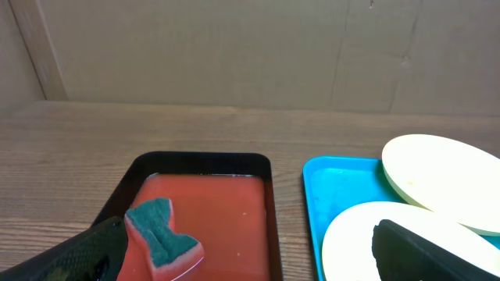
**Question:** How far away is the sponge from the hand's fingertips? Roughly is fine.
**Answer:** Around 18 cm to the sponge.

